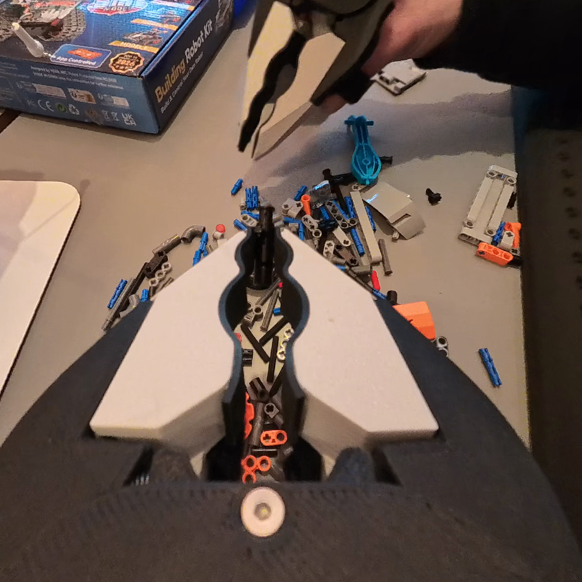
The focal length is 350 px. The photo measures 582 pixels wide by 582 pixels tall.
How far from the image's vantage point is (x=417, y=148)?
0.338m

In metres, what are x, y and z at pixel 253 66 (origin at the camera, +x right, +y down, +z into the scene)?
(-0.028, -0.169, 0.250)

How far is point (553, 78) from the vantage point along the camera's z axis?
0.296 metres

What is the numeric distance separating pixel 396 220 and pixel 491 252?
7.3 cm

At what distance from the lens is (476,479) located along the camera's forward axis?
61mm

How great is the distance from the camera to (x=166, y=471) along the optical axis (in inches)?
2.27

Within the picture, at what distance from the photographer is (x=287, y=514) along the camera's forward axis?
52mm

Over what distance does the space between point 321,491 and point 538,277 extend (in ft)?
0.890

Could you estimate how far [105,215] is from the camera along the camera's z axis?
289 millimetres

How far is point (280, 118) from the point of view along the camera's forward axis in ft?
0.818

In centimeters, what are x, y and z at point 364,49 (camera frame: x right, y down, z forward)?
(4.5, -15.3, 21.5)

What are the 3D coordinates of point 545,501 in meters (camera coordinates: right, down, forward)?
(0.039, 0.032, 0.059)

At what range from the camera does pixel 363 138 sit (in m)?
0.324

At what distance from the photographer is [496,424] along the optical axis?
6.9cm
